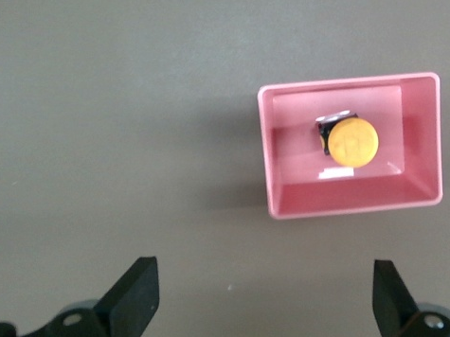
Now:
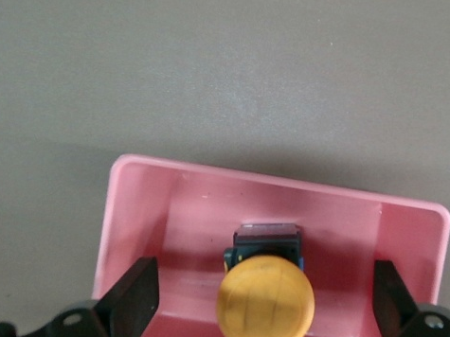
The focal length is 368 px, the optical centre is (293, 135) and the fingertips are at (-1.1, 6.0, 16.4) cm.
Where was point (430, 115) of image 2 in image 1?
[420, 24]
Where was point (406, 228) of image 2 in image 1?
[417, 94]
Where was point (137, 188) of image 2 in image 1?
[269, 106]
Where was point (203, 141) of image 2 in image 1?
[282, 76]
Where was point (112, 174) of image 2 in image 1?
[259, 99]
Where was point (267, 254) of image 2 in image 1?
[346, 118]
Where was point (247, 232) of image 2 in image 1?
[326, 120]
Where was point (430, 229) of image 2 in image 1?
[429, 89]
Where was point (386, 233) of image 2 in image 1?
[406, 102]
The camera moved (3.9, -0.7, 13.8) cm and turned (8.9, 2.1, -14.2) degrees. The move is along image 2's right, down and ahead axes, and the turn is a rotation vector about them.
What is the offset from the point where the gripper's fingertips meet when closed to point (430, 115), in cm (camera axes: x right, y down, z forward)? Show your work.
Same point in image 1: (420, 24)
Lens distortion: small, but the shift is too small to rely on once the turn is undone
Depth: about 22.8 cm
Right of the camera = (x - centre x) * depth / focal length = (430 - 293) * 22.8 / 368 = 8.5 cm
Down from the camera = (y - centre y) * depth / focal length = (115 - 135) * 22.8 / 368 = -1.2 cm
Offset = (right, down, depth) - fingertips = (8.5, -1.2, 22.8) - (-1.1, 6.0, 16.4) = (9.6, -7.2, 6.4) cm
Between the fingers? no
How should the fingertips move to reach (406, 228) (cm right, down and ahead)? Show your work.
Same point in image 1: (417, 94)
Lens distortion: small
With the camera's turn undone = (417, 94) rotated by (-8.9, -2.1, 14.2) degrees = (402, 181)
Parallax in y = 181 - 228 = -47 px
Pixels from centre = 181 - 135 = 46 px
Depth = (focal length * move down - pixels from centre * move ahead) / parallax = (368 * (-0.7) - 46 * 13.8) / (-47) = (-257.6 - 634.8) / (-47) = -892.4 / (-47) = 19.0 cm
Right of the camera = (x - centre x) * depth / focal length = (406 - 293) * 19.0 / 368 = 5.8 cm
Down from the camera = (y - centre y) * depth / focal length = (228 - 135) * 19.0 / 368 = 4.8 cm
Offset = (right, down, depth) - fingertips = (5.8, 4.8, 19.0) - (-1.1, 6.0, 16.4) = (6.9, -1.2, 2.6) cm
Between the fingers? no
